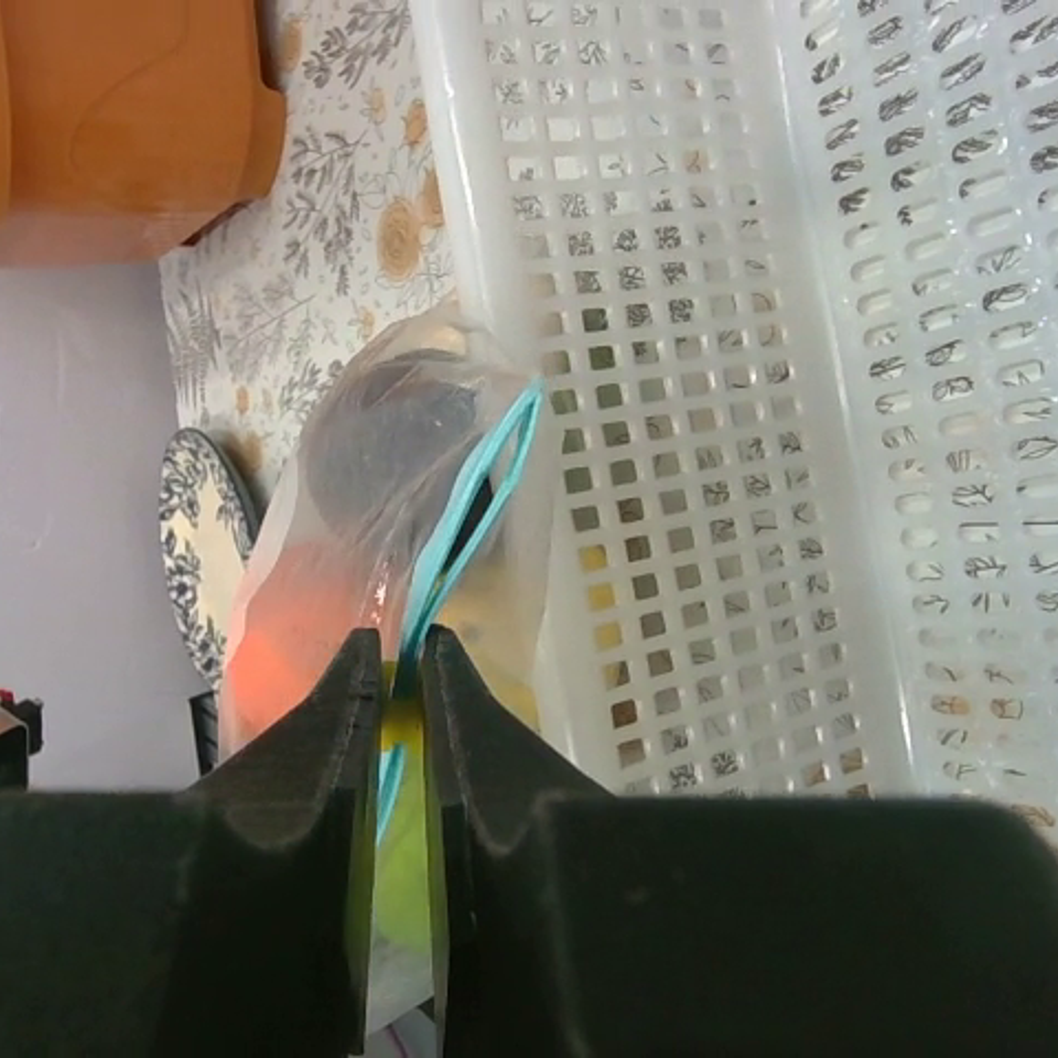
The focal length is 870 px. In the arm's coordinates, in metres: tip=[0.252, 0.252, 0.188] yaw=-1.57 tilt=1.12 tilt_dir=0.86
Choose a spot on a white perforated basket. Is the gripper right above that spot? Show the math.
White perforated basket: pixel (792, 241)
Where the gripper would land: (923, 527)
Gap right in the picture ≈ -0.045 m
Gap up in the picture ≈ 0.079 m
Picture right, in the arm's axes = (cos(yaw), sin(yaw)) = (cos(-1.57), sin(-1.57)) = (0.001, -1.000)
Picture up, in the arm's axes = (-sin(yaw), cos(yaw)) = (1.000, 0.001)
Move = gap right × picture right + gap up × picture up = -0.045 × (0.001, -1.000) + 0.079 × (1.000, 0.001) = (0.079, 0.045) m
Goal = tip + move = (0.252, 0.252) + (0.079, 0.045) = (0.331, 0.297) m
Distance to move = √(0.079² + 0.045²) = 0.091 m
Lined up (within 0.02 m)? 0.091 ≥ 0.02, so no
